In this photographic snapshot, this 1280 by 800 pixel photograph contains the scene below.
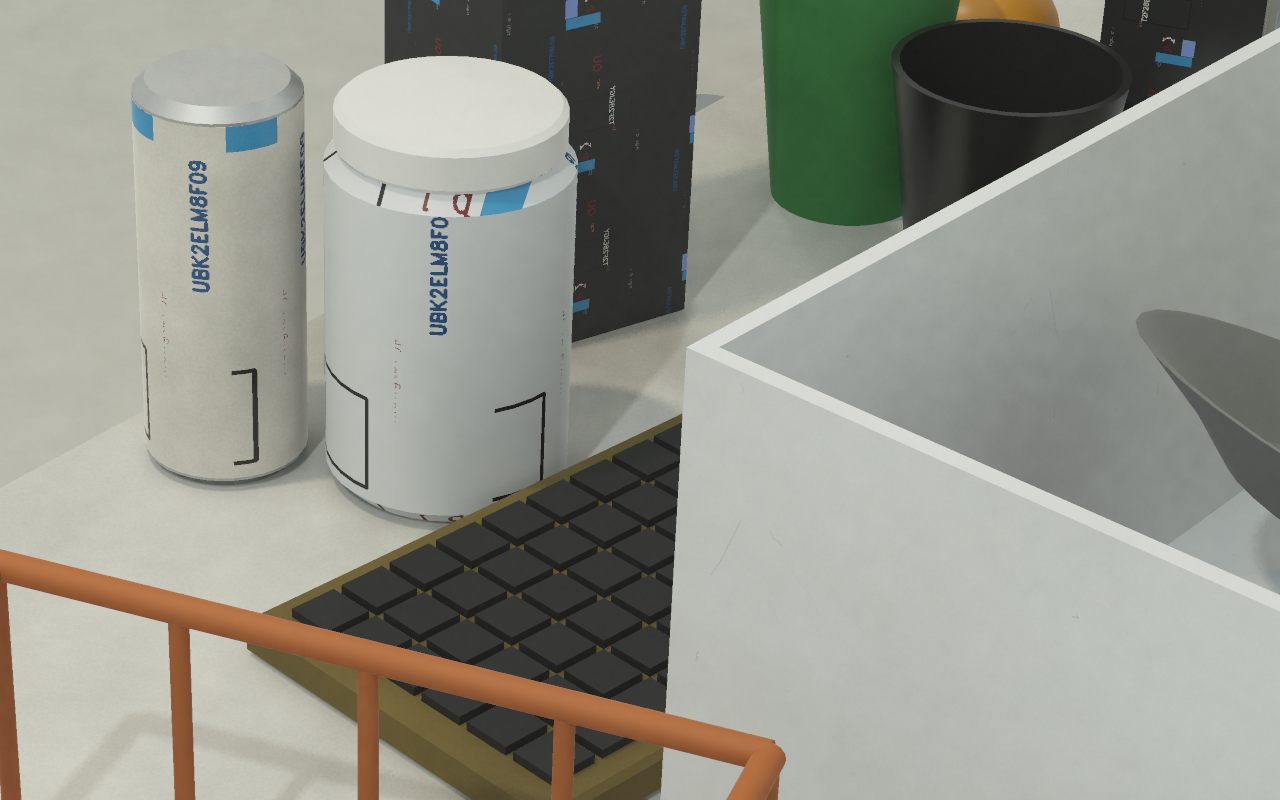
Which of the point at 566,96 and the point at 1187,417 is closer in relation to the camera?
the point at 1187,417

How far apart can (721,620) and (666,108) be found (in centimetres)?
33.9

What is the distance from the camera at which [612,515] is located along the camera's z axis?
98.1 cm

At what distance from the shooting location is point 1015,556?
71.5cm

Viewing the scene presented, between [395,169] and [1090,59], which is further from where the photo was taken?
[1090,59]

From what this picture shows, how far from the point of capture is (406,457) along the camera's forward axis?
989 millimetres

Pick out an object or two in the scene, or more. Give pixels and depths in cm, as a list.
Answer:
- jar (447, 284): 95.7 cm

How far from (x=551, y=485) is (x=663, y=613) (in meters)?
0.08

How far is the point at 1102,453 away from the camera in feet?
3.10

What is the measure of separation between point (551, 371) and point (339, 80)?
180.7 cm

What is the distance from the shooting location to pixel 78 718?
906 mm

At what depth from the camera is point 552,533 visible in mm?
971

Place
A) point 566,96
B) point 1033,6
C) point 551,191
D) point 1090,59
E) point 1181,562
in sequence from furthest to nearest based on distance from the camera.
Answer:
point 1033,6 > point 1090,59 > point 566,96 > point 551,191 > point 1181,562

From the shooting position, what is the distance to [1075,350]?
2.979 feet

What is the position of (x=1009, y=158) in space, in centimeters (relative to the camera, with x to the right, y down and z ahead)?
(12.8, -8.4, 109.6)

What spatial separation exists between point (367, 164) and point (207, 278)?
0.221ft

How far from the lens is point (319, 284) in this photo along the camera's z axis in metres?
2.43

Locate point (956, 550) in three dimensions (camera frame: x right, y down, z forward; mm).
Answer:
(73, 35, 726)
